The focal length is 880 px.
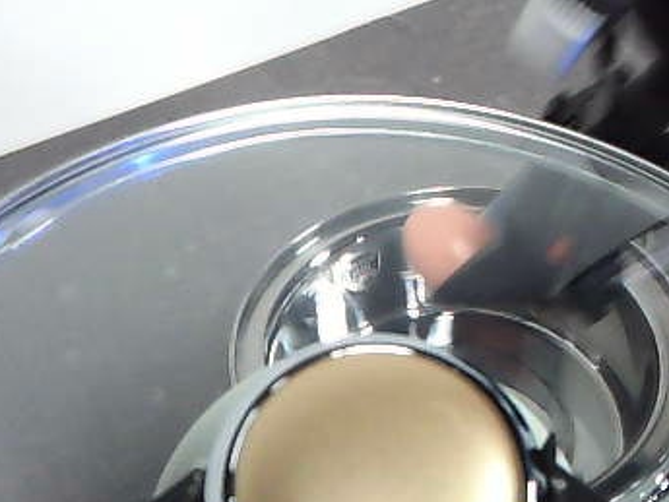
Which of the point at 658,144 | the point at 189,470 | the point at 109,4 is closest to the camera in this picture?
the point at 189,470

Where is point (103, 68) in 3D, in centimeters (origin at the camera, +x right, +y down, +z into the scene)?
(-20.7, -16.3, 81.7)

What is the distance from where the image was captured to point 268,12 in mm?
866

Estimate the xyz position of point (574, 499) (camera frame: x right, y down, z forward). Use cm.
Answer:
(3.1, 3.2, 10.9)

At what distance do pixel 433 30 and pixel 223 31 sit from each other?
0.226m

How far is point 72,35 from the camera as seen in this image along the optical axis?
787mm

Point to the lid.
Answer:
[31, 367]

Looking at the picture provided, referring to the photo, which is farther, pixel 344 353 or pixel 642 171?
pixel 642 171

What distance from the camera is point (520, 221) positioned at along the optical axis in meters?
0.223

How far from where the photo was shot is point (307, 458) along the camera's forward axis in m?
0.106

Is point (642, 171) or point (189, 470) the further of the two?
point (642, 171)

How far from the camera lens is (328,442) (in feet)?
0.351

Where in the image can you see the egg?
(445, 241)

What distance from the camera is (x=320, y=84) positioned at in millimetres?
888

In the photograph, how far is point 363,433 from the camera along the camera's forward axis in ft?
0.353

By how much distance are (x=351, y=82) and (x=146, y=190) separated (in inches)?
27.31

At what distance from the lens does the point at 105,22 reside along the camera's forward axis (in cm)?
79.6

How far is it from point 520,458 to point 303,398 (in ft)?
0.093
